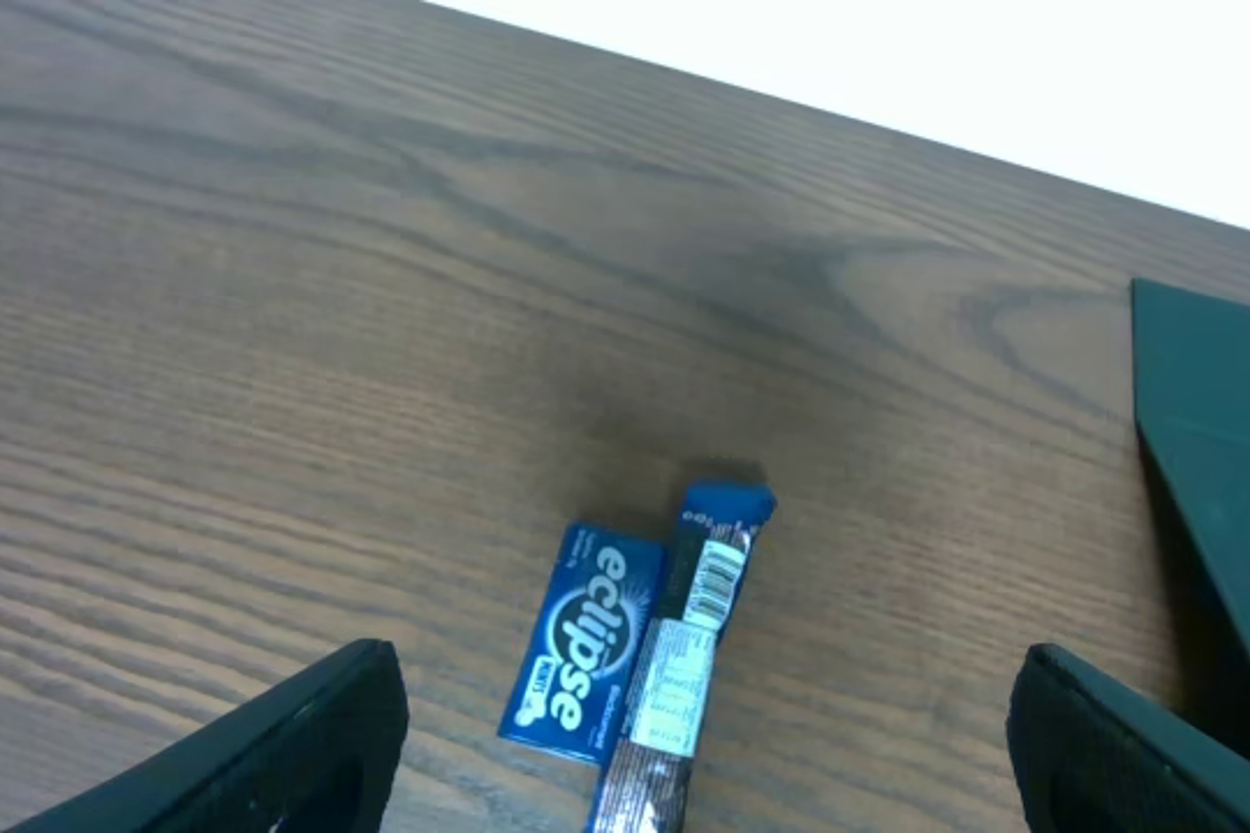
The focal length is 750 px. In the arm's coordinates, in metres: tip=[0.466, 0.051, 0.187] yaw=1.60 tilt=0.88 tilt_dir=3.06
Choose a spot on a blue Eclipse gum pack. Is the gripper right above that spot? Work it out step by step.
Blue Eclipse gum pack: pixel (565, 704)
Going straight down, the gripper lands at: (632, 723)
Offset right in the image ≈ -0.022 m
Offset up in the image ≈ 0.006 m
Image right, in the arm's axes = (cos(yaw), sin(yaw)) = (cos(1.60), sin(1.60)) = (-0.029, 1.000)
Image up, in the arm's axes = (-sin(yaw), cos(yaw)) = (-1.000, -0.029)
Move = offset right × image right + offset up × image up = -0.022 × (-0.029, 1.000) + 0.006 × (-1.000, -0.029) = (-0.005, -0.022) m
Goal = tip + move = (0.466, 0.051) + (-0.005, -0.022) = (0.461, 0.029) m
Length of the move = √((-0.005)² + (-0.022)²) = 0.023 m
Lined up (within 0.02 m)? 0.023 ≥ 0.02, so no
